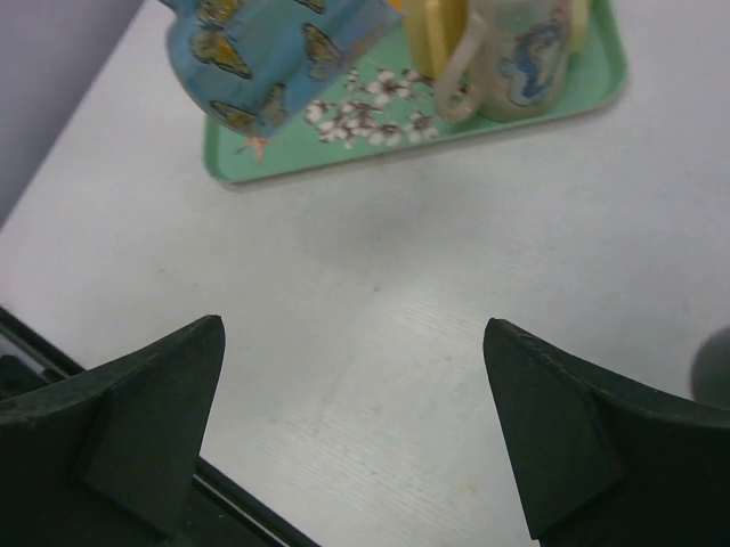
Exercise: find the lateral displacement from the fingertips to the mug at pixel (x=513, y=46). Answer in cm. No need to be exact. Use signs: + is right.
12
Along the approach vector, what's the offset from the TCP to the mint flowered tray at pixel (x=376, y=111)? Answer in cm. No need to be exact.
36
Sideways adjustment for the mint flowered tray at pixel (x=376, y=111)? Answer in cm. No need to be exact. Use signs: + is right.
2
